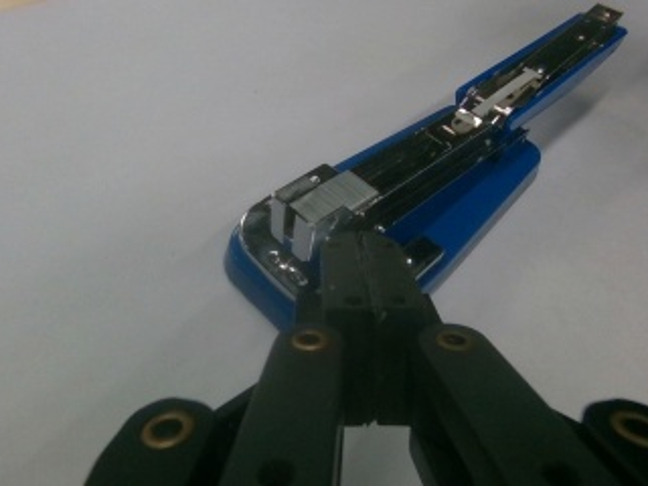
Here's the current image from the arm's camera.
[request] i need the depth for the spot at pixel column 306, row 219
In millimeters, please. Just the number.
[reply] 99
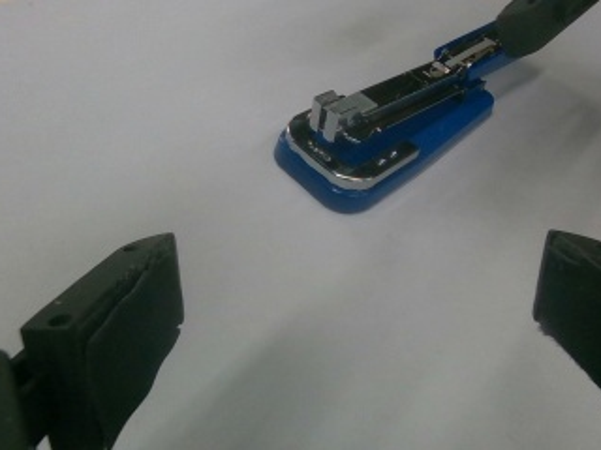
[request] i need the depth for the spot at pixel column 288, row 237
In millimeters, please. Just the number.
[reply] 175
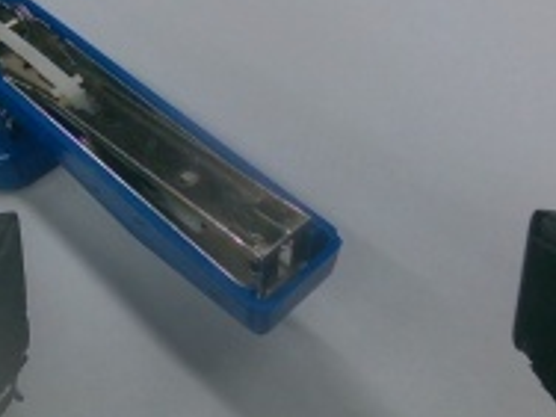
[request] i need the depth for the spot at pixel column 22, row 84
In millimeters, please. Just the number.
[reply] 149
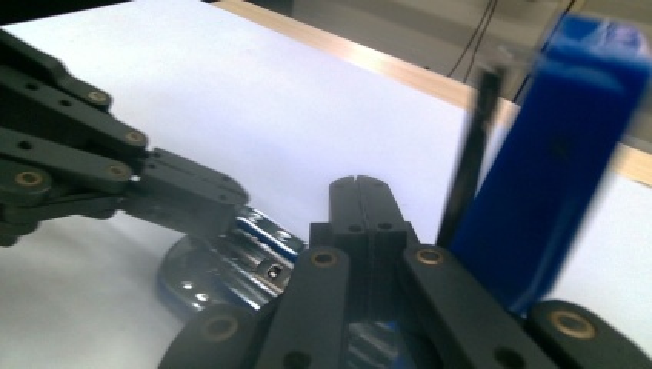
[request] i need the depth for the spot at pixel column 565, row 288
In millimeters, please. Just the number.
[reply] 175
